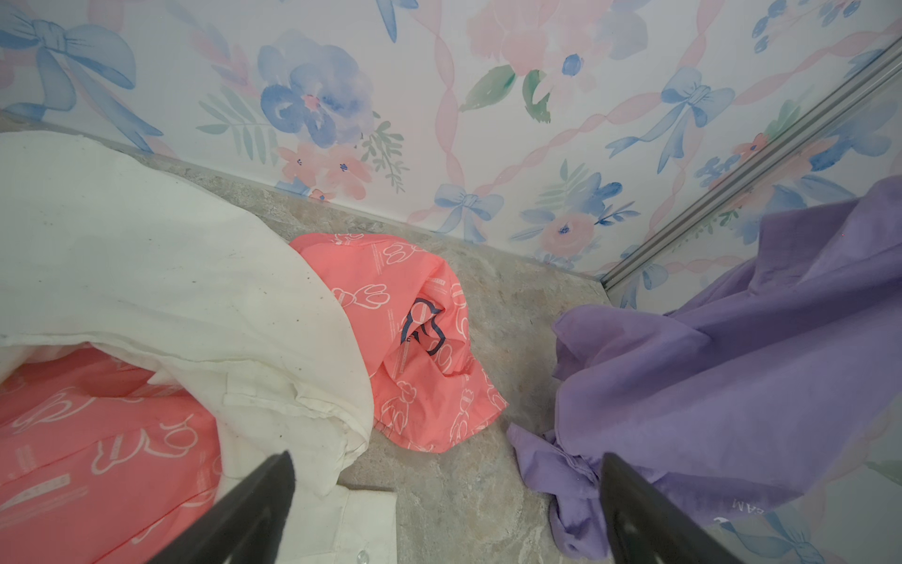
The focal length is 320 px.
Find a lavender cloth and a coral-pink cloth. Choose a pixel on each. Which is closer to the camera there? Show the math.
Lavender cloth: at (731, 372), depth ≈ 27.6 cm
Coral-pink cloth: at (405, 273), depth ≈ 37.1 cm
Comparison: 27.6 < 37.1
Answer: lavender cloth
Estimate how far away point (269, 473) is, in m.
0.083
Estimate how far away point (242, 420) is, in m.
0.248
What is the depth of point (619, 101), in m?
0.515
